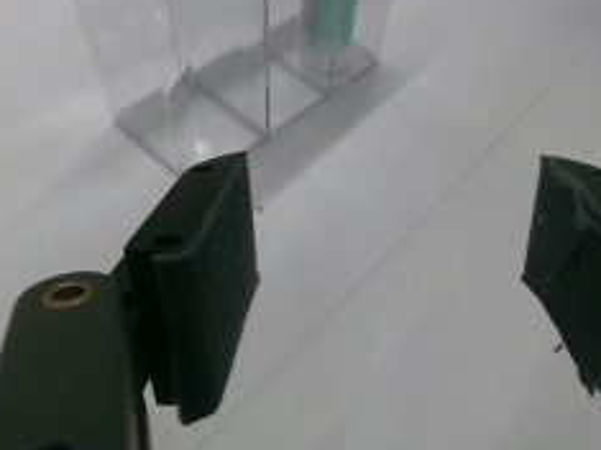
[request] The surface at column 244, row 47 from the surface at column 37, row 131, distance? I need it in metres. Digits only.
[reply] 0.106
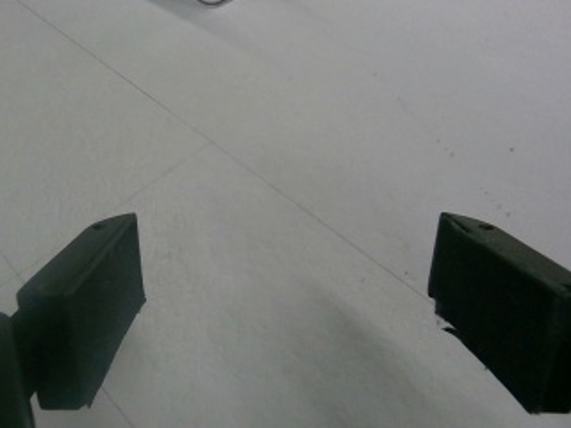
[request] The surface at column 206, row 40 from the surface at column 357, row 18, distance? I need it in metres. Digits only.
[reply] 0.096
